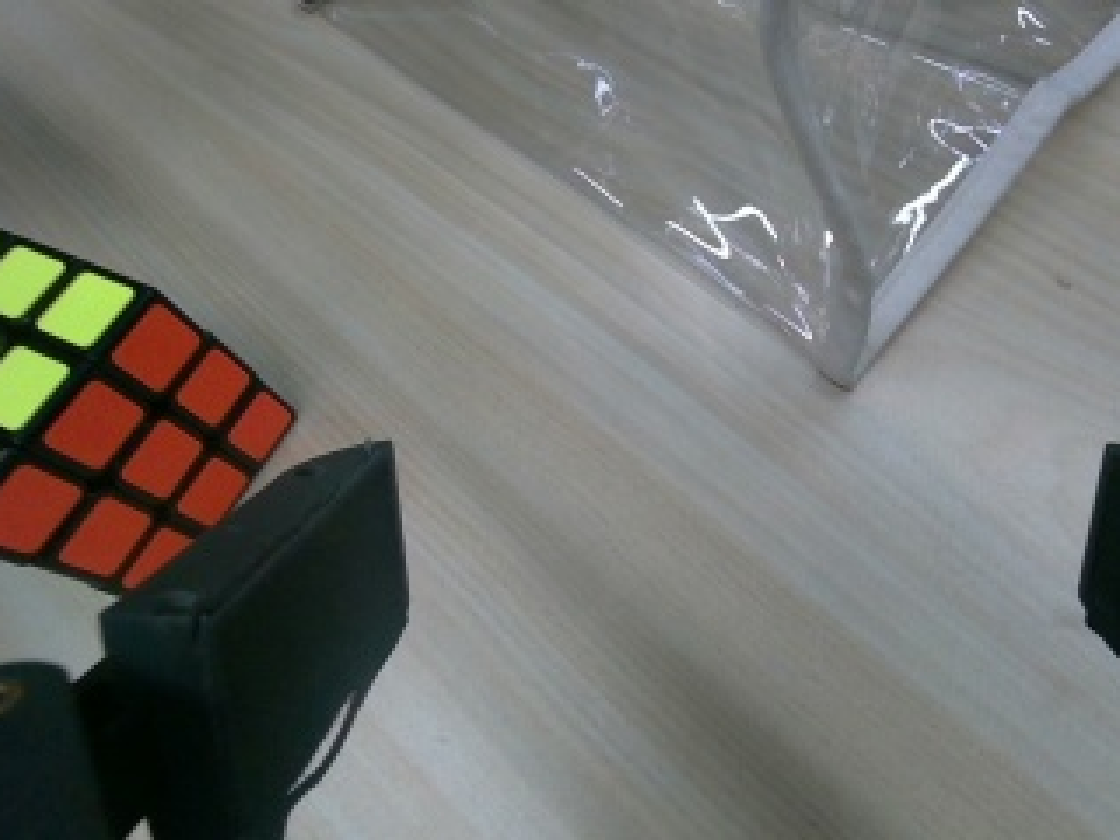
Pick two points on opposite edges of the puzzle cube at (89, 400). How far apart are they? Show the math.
Real size: about 5.7 cm
Endpoints: (35, 563), (129, 281)
Apparent size = sqrt((129 - 35)^2 + (563 - 281)^2) = 297 px
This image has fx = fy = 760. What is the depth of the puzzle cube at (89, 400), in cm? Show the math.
Depth = focal length * real size / apparent size = 760 * 5.7 / 297 = 14.6 cm
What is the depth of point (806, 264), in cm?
20.8
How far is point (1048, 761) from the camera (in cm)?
15.2
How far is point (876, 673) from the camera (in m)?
0.161
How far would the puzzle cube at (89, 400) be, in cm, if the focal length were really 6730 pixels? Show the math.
Depth = focal length * real size / apparent size = 6730 * 5.7 / 297 = 129.2 cm
